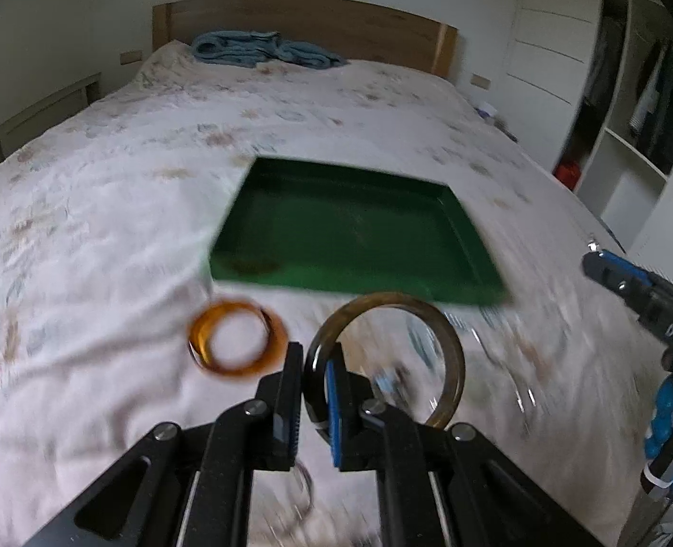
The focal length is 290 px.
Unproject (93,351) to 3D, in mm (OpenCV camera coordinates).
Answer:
(-209, 68, 183)

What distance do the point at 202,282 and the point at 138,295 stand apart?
6.7 cm

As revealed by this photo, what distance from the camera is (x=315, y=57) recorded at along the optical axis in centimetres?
114.3

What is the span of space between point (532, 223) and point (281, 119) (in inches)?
23.13

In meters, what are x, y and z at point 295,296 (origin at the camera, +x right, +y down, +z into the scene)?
(-0.038, 0.021, 0.267)

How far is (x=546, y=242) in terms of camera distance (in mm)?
429

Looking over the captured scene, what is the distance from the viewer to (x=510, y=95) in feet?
5.050

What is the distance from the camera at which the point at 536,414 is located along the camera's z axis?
0.213 metres

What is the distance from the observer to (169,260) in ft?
0.877

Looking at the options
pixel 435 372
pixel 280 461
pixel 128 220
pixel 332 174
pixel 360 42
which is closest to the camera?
pixel 280 461

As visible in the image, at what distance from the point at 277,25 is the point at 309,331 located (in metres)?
1.741

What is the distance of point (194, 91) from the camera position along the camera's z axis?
0.819m

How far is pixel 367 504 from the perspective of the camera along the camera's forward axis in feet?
0.509

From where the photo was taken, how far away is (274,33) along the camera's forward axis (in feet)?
3.418

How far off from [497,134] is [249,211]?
3.544ft

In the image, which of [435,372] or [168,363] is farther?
[435,372]

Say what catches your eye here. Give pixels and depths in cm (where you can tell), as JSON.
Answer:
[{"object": "wardrobe", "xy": [630, 119]}, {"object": "orange bangle", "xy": [236, 341]}, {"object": "dark brown bangle", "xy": [455, 362]}, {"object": "green tray", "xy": [467, 218], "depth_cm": 36.8}]

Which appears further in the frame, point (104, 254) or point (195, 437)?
point (104, 254)
